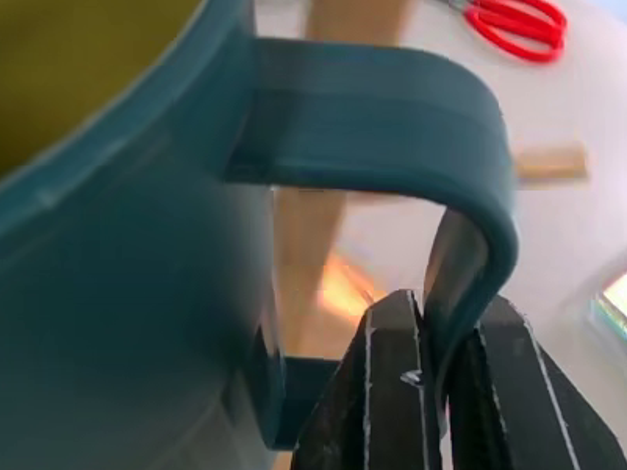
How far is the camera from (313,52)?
0.067 m

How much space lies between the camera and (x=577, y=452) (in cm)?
6.0

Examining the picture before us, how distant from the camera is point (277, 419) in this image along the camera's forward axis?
0.336ft

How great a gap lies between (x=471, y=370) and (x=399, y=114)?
0.031m

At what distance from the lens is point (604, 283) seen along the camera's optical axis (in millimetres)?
327

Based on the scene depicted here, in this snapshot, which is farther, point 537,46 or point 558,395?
point 537,46

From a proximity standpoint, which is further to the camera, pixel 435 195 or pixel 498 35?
pixel 498 35

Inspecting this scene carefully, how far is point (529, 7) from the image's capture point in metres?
0.491

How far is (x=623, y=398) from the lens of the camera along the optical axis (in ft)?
0.928

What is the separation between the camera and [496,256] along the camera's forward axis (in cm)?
6.3

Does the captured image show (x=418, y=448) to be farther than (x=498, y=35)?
No

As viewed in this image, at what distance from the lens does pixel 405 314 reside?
8.1cm

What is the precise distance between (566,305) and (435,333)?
265mm

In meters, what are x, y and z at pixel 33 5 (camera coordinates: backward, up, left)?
(-0.093, 0.033, 0.040)

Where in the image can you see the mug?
(47,272)

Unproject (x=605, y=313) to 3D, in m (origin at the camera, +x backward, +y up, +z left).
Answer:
(-0.314, -0.042, -0.155)

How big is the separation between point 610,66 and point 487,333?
0.476 m
